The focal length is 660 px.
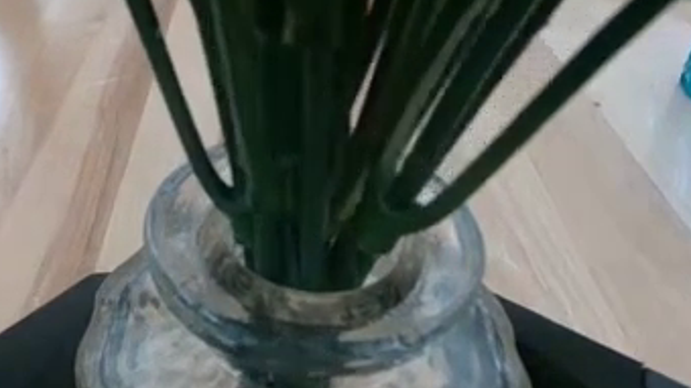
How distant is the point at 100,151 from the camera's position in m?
0.306

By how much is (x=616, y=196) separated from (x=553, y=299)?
0.247ft

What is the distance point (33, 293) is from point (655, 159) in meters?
0.278

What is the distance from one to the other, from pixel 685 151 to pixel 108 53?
31.4 cm

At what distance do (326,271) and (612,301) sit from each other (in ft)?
0.670

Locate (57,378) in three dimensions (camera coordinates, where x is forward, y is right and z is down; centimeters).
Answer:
(6.9, -3.2, 2.1)

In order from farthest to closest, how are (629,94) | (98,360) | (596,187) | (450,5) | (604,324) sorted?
(629,94), (596,187), (604,324), (98,360), (450,5)

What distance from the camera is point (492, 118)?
34.7cm

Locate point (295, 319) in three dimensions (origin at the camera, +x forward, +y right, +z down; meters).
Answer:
(0.074, -0.006, 0.014)

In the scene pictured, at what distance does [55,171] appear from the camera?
292 millimetres

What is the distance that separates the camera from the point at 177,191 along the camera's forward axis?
85 mm

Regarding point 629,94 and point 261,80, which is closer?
point 261,80

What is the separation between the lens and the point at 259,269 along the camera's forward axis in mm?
76

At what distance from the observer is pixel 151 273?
0.259 feet

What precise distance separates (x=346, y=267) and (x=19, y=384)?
3.7cm

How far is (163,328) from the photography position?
77 mm

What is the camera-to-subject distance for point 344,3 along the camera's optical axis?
5.6 centimetres

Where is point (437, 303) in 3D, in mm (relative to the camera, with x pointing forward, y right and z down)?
(78, 10, 13)

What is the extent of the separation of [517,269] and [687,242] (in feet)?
0.233

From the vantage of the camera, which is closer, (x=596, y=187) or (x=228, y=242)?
(x=228, y=242)

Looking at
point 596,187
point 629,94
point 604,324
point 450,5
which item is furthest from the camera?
point 629,94

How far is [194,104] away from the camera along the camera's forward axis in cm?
34.2

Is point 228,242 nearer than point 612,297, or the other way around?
point 228,242
